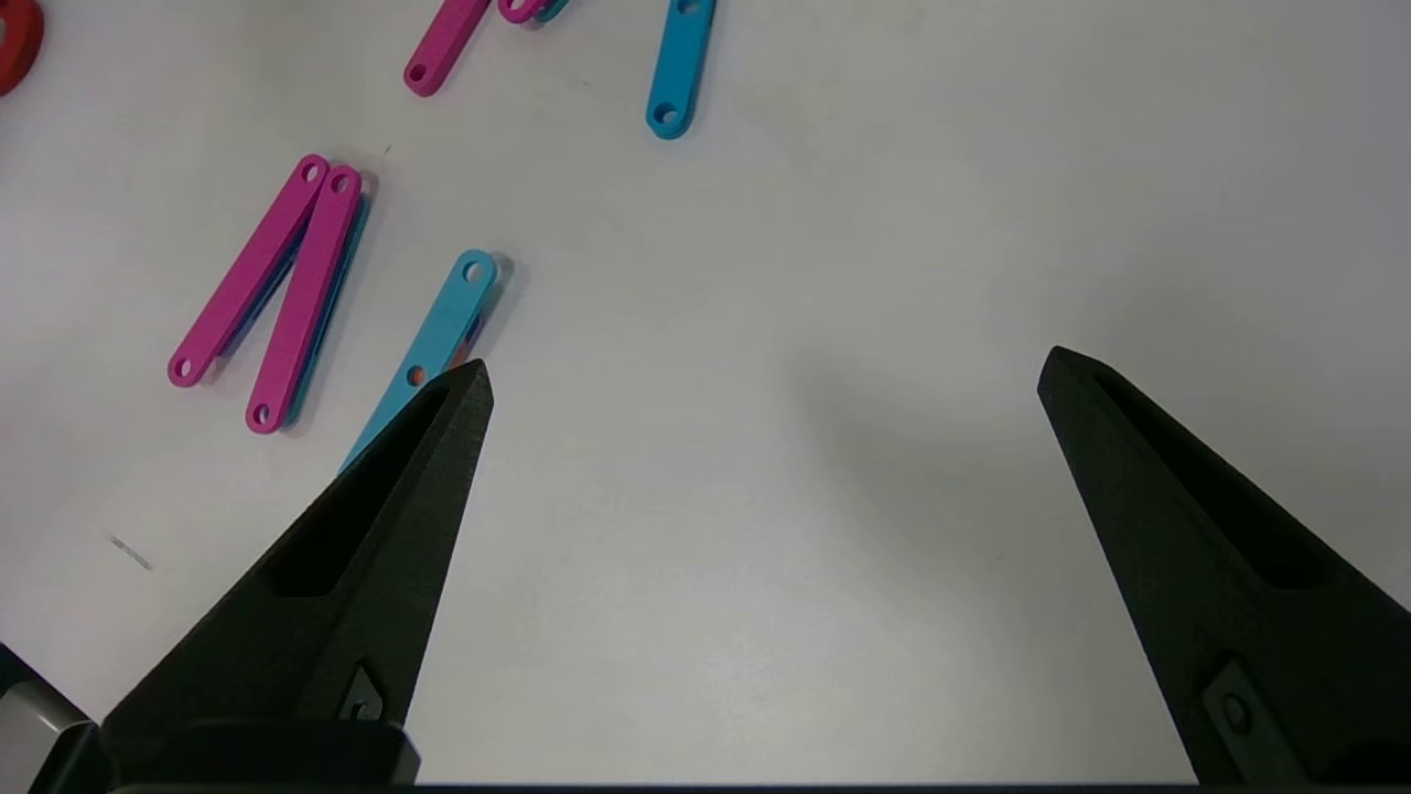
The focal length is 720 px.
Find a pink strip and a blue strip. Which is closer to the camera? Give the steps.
Pink strip: pixel (257, 263), depth ≈ 33.7 cm
Blue strip: pixel (453, 315), depth ≈ 30.0 cm
Compare the depths: 30.0 < 33.7
Closer: blue strip
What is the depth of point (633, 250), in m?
0.295
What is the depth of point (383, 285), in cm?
32.8
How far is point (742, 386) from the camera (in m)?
0.271
